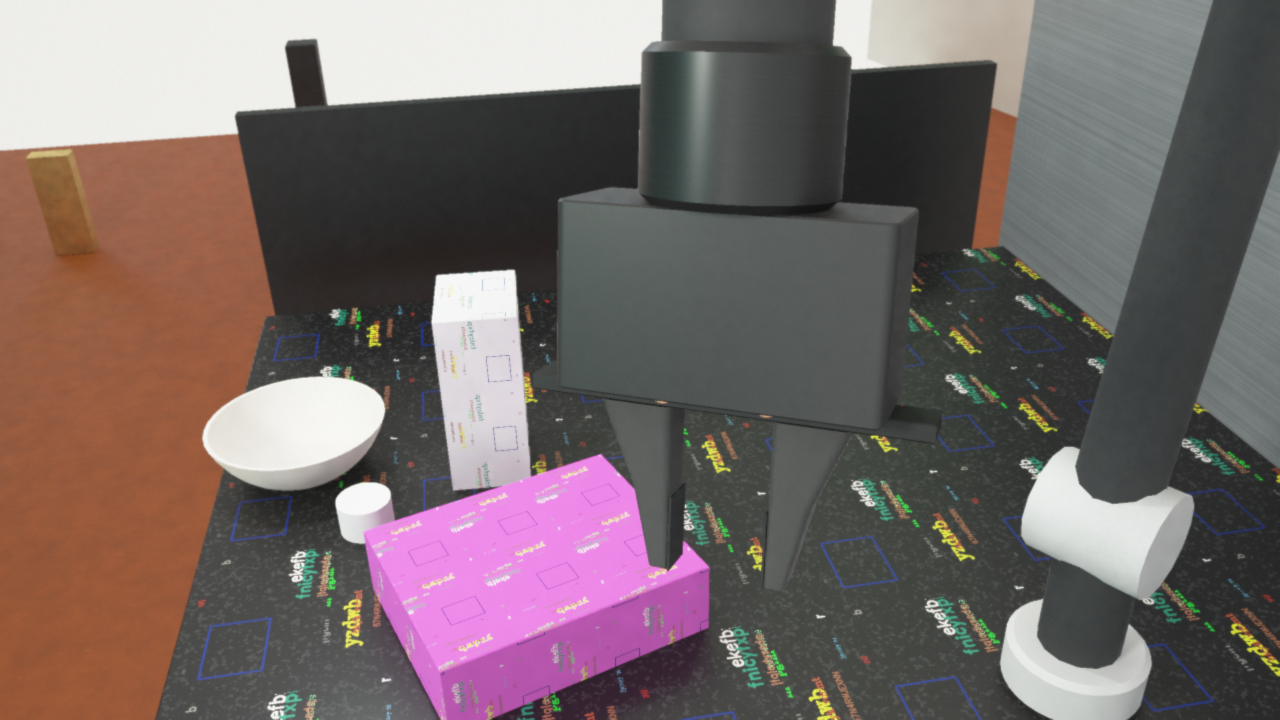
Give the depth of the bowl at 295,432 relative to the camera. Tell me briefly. Maybe 98.2 centimeters.
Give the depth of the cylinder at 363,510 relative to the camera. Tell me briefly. Maybe 84.3 centimeters.
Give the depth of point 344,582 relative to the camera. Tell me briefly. Maybe 81.2 centimeters.
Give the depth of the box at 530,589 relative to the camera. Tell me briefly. Maybe 71.7 centimeters.
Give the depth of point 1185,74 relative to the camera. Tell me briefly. Maybe 97.9 centimeters.
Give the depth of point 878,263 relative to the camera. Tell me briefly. Maybe 30.4 centimeters.
